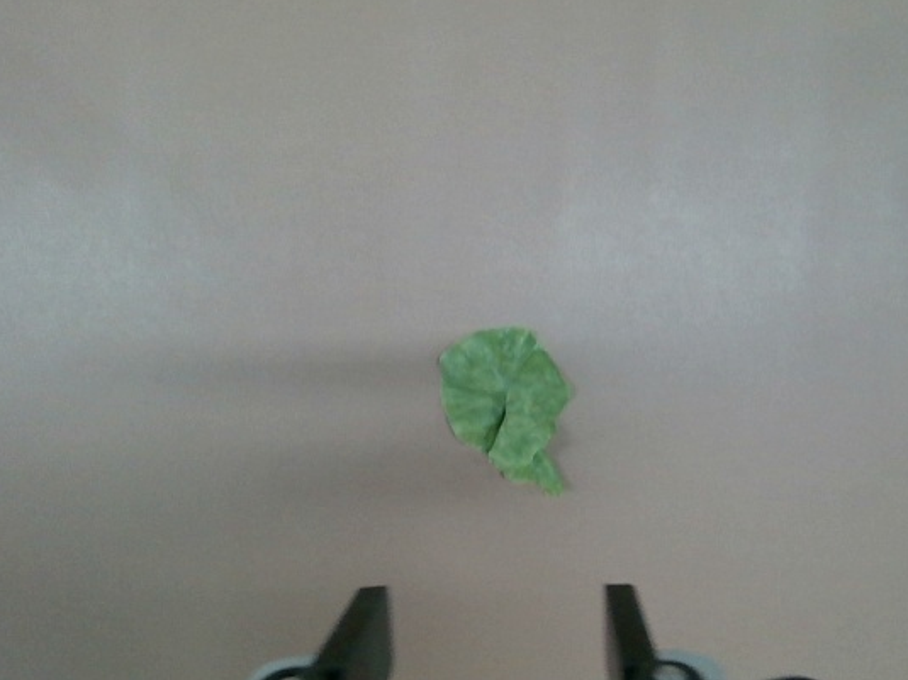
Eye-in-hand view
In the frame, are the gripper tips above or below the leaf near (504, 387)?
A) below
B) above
A)
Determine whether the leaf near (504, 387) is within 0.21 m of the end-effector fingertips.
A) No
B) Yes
A)
